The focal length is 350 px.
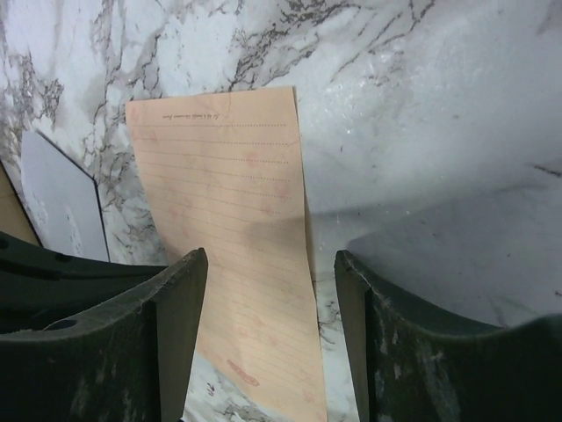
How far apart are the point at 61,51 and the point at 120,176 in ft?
0.330

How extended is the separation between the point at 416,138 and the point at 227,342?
0.201 m

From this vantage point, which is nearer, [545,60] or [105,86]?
[545,60]

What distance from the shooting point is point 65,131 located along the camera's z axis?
310 mm

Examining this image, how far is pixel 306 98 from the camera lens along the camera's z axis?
0.134 metres

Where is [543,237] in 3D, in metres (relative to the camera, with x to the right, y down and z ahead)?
(0.076, 0.007, 0.099)

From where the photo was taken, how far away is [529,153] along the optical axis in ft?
0.308

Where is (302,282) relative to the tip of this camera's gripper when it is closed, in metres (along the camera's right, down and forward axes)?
(0.015, 0.016, 0.026)

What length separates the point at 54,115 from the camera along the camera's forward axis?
311 mm

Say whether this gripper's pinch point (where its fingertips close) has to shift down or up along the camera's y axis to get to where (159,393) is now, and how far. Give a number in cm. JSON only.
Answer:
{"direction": "down", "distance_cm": 2.9}

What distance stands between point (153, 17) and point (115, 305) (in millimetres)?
152

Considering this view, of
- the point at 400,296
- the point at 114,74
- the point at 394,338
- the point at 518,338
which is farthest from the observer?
the point at 114,74

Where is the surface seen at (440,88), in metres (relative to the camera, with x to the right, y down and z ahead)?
(0.047, -0.037, 0.102)

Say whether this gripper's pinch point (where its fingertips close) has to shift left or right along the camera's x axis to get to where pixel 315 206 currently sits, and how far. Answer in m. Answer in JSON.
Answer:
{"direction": "right", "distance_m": 0.020}

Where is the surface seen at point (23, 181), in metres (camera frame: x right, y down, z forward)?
(-0.370, -0.045, 0.482)

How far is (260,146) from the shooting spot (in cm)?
15.9

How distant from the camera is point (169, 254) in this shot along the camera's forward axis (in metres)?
0.262

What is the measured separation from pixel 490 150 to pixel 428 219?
30 mm

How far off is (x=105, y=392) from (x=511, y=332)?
2.76 inches

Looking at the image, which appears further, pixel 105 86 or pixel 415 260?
pixel 105 86

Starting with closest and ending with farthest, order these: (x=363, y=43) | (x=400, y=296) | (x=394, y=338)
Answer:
(x=394, y=338), (x=400, y=296), (x=363, y=43)

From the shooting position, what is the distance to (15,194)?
0.537 m

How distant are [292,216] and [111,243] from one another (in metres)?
0.250

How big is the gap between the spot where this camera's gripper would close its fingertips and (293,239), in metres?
0.023

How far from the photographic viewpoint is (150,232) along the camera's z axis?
0.271m

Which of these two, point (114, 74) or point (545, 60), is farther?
point (114, 74)

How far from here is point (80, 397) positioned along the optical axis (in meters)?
0.061
